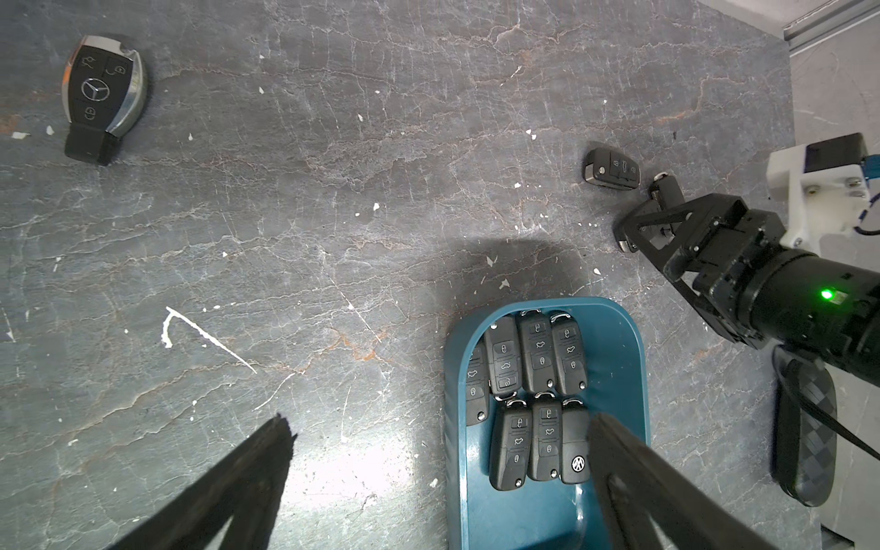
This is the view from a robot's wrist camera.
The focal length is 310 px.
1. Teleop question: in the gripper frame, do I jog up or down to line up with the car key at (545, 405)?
down
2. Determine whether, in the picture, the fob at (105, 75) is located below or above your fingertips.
above
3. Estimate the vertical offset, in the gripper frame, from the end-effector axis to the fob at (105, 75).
up by 0.099 m
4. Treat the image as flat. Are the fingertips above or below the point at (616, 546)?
above
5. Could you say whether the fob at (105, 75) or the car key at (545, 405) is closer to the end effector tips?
the car key
